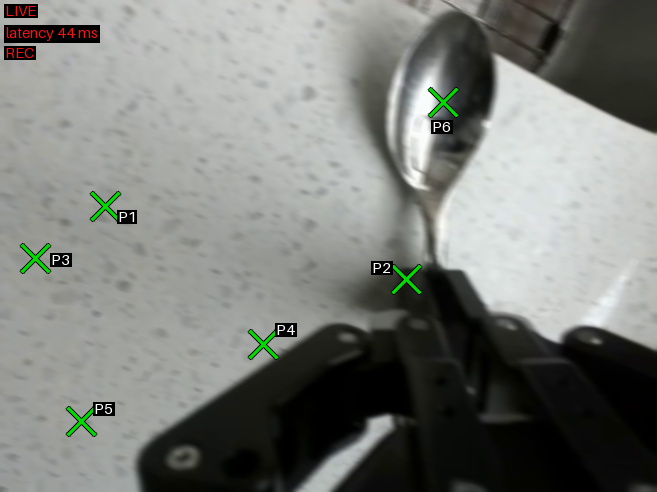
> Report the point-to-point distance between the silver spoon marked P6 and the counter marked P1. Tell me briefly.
approx 4.1 in
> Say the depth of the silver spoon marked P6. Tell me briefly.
Close to 6.0 in.
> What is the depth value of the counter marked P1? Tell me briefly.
5.8 in from the camera.
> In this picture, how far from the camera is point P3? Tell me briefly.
I'd estimate 5.7 in.
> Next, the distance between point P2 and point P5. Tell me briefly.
Just about 4.4 in.
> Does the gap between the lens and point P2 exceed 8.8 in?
No.
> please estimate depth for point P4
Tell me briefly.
Roughly 6.5 in from the viewpoint.
